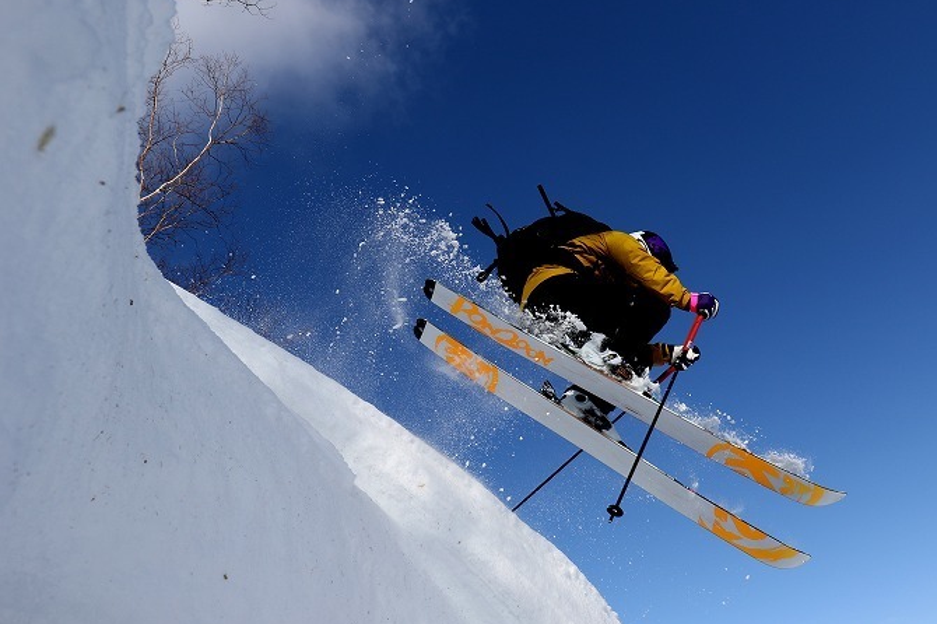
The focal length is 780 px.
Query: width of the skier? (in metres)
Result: 0.51 meters
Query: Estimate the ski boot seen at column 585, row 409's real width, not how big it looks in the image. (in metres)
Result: 0.10 meters
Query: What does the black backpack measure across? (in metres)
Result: 0.31 meters
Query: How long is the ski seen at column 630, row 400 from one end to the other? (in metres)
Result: 1.75 meters
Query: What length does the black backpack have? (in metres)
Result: 0.48 meters
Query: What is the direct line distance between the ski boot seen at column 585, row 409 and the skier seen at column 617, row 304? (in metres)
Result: 0.42 meters
